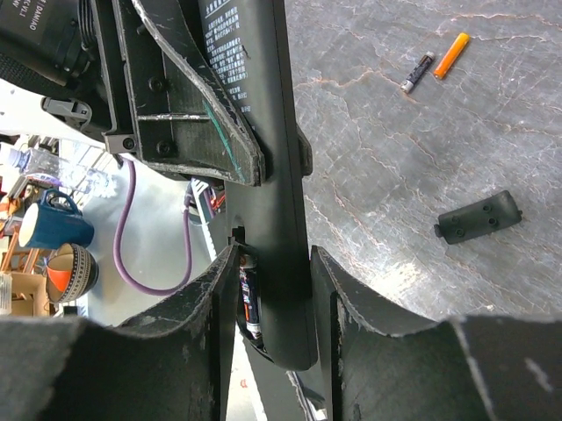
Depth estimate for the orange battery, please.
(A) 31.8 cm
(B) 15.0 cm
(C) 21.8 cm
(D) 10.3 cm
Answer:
A
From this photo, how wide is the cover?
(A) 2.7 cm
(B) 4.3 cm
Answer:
A
